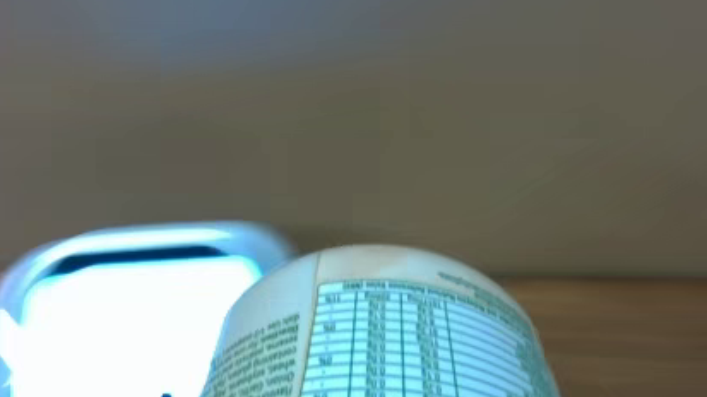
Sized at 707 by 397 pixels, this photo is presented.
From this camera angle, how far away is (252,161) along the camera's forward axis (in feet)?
0.771

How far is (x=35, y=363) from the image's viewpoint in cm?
17.1

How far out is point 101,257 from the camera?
185mm

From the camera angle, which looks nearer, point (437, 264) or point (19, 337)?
point (437, 264)

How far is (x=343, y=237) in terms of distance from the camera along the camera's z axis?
0.885ft

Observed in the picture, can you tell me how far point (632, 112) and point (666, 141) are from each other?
2.4 cm

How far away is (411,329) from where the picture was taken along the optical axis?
0.246ft

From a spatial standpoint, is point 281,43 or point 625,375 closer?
point 281,43

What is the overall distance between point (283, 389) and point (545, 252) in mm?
229

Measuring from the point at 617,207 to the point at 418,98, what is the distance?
11.1 centimetres

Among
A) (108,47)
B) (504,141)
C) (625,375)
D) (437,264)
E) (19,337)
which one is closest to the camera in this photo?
(437,264)

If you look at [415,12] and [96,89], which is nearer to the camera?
[415,12]

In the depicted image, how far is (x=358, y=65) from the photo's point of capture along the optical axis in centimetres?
19.9

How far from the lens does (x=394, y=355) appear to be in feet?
0.232

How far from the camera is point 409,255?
0.293 ft

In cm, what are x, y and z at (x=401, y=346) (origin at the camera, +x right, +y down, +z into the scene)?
(0.6, 2.0, 7.2)

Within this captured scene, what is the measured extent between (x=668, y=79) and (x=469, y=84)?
0.071 metres

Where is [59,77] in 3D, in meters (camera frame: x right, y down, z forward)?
(-0.107, -0.044, 0.207)

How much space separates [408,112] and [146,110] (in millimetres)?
100

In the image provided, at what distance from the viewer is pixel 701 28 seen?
18.1 cm

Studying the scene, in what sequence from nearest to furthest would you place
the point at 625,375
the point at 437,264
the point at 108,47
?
1. the point at 437,264
2. the point at 108,47
3. the point at 625,375

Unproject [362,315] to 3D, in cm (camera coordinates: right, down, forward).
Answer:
(0.1, 1.6, 7.7)

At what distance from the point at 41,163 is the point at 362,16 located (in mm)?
153
